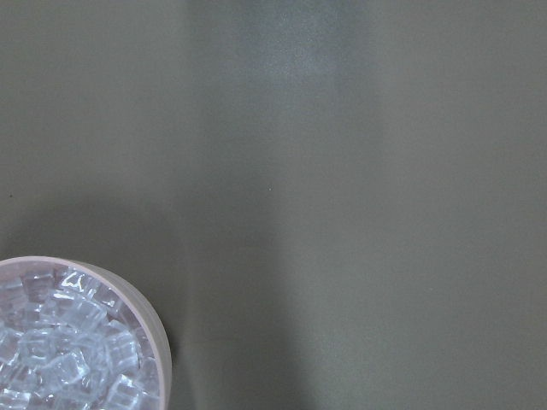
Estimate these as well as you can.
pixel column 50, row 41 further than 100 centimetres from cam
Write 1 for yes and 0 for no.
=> 0
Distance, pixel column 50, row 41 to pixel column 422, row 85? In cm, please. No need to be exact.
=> My estimate is 38 centimetres.
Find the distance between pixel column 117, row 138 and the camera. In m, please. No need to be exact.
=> The depth is 0.40 metres.
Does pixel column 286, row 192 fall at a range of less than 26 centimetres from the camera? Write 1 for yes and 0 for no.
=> 0
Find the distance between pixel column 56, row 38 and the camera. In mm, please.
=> Pixel column 56, row 38 sits about 405 millimetres away.
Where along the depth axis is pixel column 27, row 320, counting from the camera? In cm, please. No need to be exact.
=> 34 centimetres.
